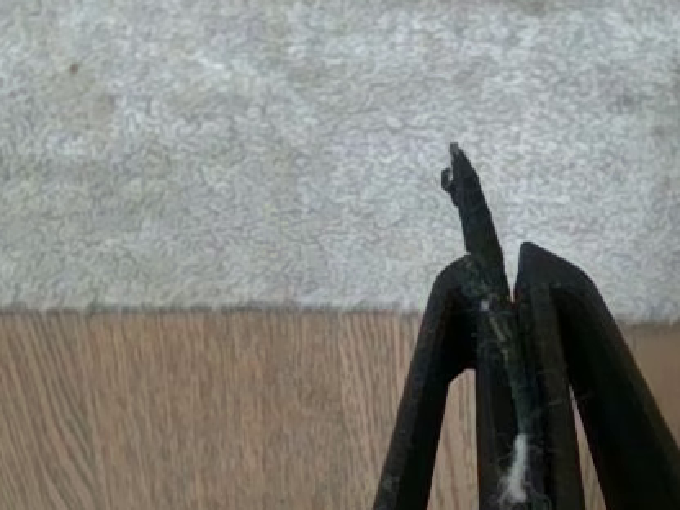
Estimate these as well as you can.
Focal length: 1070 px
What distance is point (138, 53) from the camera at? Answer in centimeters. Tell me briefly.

Point (138, 53) appears at a camera distance of 44.7 cm.

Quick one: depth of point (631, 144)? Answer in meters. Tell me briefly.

Looking through the camera, point (631, 144) is about 0.432 m away.

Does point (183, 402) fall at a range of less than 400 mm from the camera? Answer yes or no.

no

